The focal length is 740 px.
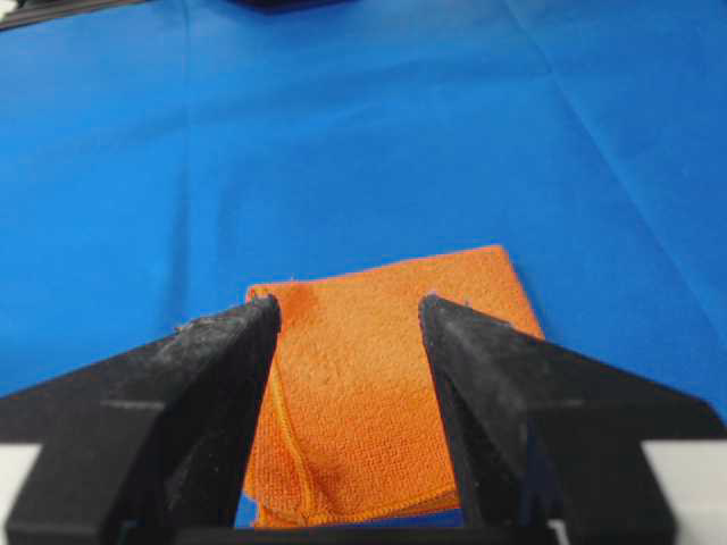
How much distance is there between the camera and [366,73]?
58.4 centimetres

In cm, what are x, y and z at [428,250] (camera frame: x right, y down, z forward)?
(4.1, -1.9, 43.3)

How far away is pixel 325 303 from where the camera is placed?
0.399m

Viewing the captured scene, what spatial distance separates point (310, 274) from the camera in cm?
43.1

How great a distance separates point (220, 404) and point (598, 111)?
45.5 cm

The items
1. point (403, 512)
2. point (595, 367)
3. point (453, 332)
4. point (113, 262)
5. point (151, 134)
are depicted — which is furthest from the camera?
point (151, 134)

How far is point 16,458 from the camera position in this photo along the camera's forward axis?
0.258 ft

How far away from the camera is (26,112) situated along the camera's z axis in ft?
2.004

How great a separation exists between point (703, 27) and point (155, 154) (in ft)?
1.404

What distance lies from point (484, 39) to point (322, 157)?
0.620 ft

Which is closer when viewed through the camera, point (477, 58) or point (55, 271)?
point (55, 271)

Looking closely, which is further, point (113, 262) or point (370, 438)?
point (113, 262)

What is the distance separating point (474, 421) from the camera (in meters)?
0.126

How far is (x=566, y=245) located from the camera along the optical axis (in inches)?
16.56

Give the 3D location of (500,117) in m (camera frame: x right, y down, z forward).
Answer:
(0.099, -0.116, 0.519)

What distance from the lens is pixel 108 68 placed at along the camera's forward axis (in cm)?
64.8

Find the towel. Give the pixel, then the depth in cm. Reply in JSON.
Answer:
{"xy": [375, 375], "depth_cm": 36.2}

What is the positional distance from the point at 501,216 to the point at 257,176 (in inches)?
6.72
